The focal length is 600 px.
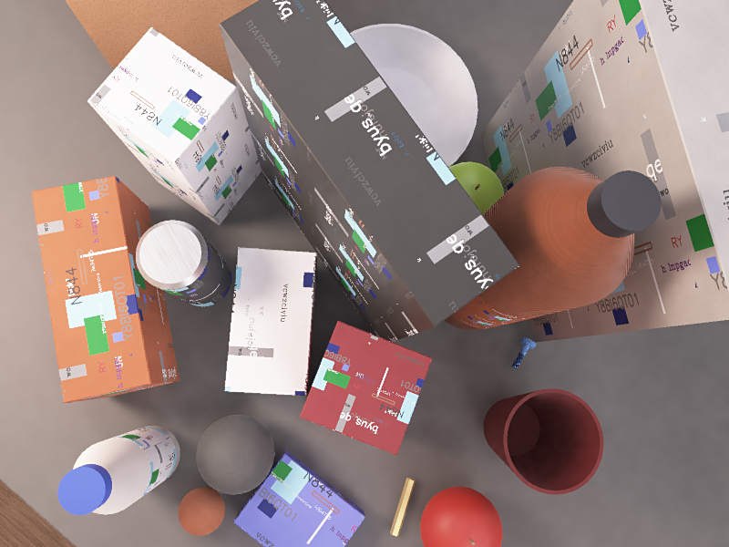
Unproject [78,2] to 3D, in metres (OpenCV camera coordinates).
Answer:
(-0.236, -0.224, 0.495)

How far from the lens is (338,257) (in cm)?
47.3

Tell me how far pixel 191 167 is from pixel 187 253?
6.4 cm

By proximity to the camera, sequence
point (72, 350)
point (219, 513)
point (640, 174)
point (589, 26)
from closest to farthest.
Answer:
point (640, 174)
point (589, 26)
point (72, 350)
point (219, 513)

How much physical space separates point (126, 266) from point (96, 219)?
4.6 cm

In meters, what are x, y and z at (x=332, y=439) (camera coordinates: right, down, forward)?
(-0.030, 0.156, 0.563)

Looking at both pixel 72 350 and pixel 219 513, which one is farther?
pixel 219 513

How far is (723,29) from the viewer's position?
0.33 m

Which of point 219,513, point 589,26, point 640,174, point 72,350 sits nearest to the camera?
point 640,174

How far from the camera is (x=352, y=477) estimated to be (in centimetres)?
55.9

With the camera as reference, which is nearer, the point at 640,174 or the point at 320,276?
the point at 640,174

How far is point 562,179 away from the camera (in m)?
0.34

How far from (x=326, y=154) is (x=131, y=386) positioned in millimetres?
261

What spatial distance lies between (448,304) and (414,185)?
0.07m

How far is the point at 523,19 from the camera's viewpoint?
645 mm

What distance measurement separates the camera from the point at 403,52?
0.62 metres

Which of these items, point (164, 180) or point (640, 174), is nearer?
point (640, 174)

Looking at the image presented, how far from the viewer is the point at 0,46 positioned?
0.60m

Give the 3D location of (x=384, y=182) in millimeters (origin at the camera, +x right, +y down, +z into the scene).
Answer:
(11, -49, 322)

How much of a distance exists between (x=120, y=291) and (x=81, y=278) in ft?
0.11

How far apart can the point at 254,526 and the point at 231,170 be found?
0.31m

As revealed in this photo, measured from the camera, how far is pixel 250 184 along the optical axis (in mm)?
591

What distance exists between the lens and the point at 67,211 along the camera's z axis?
0.48 m
